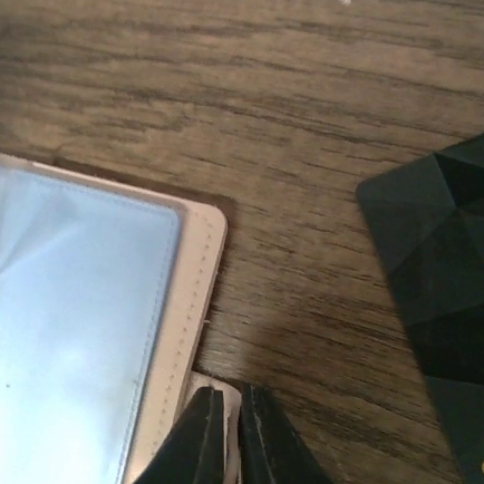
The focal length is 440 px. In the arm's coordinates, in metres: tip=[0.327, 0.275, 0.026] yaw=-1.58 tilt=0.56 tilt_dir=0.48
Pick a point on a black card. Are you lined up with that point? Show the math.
Black card: pixel (475, 223)
Spot straight below the gripper: (244, 399)
Error right in the picture ≈ 0.051 m
Error up in the picture ≈ 0.041 m
Picture right, in the arm's axes = (cos(yaw), sin(yaw)) = (cos(-1.58), sin(-1.58)) = (-0.009, -1.000)
Picture up, in the arm's axes = (-sin(yaw), cos(yaw)) = (1.000, -0.009)
Move = error right * picture right + error up * picture up = 0.051 * (-0.009, -1.000) + 0.041 * (1.000, -0.009) = (0.041, -0.051) m
Target = tip + move = (0.327, 0.275) + (0.041, -0.051) = (0.368, 0.224) m
Distance to move = sqrt(0.041^2 + (-0.051)^2) = 0.065 m
Lined up (within 0.02 m)? 0.065 >= 0.02, so no
